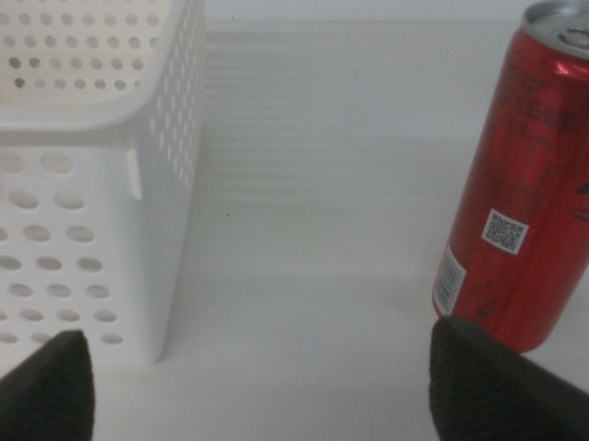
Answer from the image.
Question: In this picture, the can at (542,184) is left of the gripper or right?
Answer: right

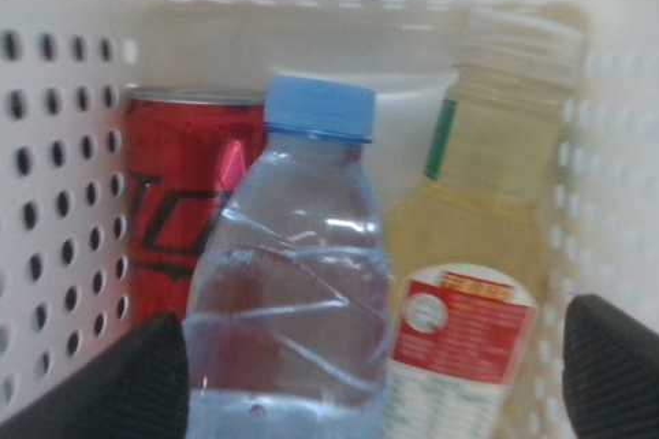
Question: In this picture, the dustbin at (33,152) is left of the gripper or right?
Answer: left

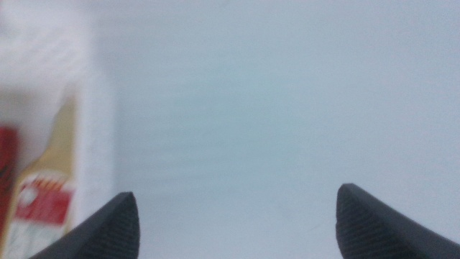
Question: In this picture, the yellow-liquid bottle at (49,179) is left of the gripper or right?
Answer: left

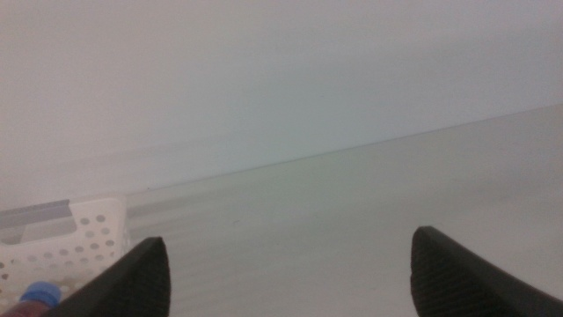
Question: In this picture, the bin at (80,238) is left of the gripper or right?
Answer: left

